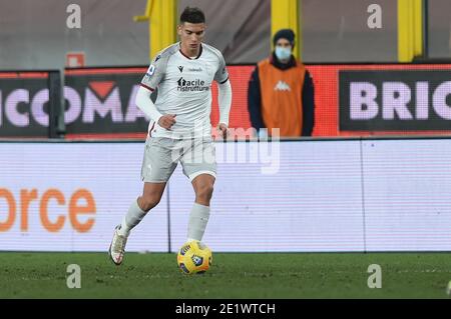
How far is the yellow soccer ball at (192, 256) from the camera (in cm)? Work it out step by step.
Edge pixels: (176, 257), (212, 257)
Physical size ≈ 28.1 cm
Size in the image = 212 - 176 = 36 px
Focal length ≈ 1400 px
Depth = focal length · physical size / size in the image = 1400 · 28.1 / 36 = 1092.8 cm
